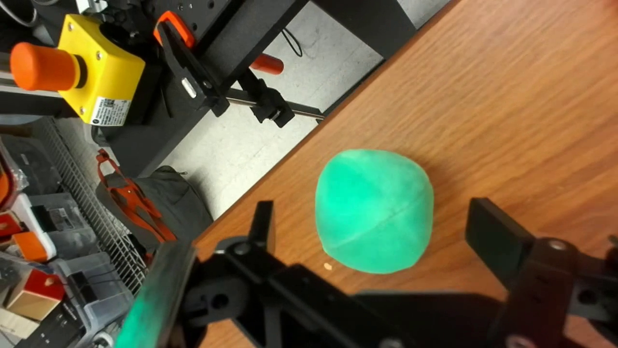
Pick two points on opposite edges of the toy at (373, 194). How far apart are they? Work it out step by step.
Real size ≈ 6.4 cm
Endpoints: (372, 273), (375, 150)
Size in pixels = √((375 − 372)² + (273 − 150)²) = 123 px
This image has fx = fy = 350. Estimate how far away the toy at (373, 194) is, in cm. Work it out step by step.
Depth = focal length × real size / size in pixels = 350 × 6.4 / 123 = 18.2 cm
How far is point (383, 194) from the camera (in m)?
0.17
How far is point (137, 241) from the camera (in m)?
1.23
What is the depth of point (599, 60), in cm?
16.3
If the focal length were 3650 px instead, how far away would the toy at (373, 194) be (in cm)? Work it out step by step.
Depth = focal length × real size / size in pixels = 3650 × 6.4 / 123 = 189.9 cm
